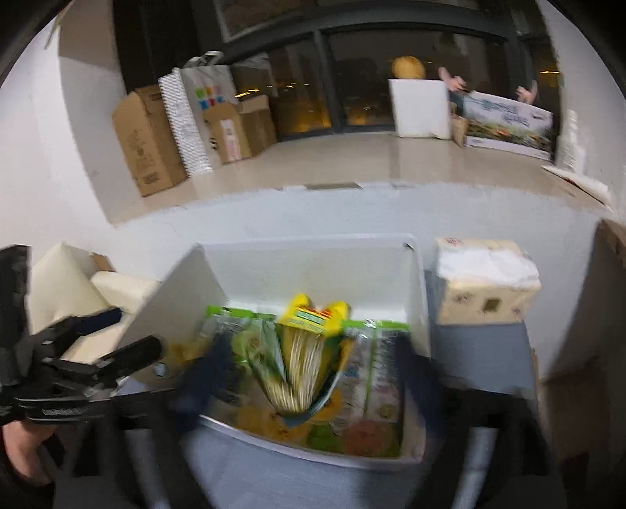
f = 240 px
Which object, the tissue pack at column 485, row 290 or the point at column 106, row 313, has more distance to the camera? the tissue pack at column 485, row 290
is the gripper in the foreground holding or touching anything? It doesn't clearly hold anything; the blurry dark fingers are open in front of the bin of packets.
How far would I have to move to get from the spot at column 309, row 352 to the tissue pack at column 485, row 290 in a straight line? 20.5 centimeters
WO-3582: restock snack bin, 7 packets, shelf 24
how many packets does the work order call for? 7 packets
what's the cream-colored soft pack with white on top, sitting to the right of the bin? It looks like a pack of tissues.
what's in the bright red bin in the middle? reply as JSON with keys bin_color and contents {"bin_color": "white, not red", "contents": "colorful plastic packets"}
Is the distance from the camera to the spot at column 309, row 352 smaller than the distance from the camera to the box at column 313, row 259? yes
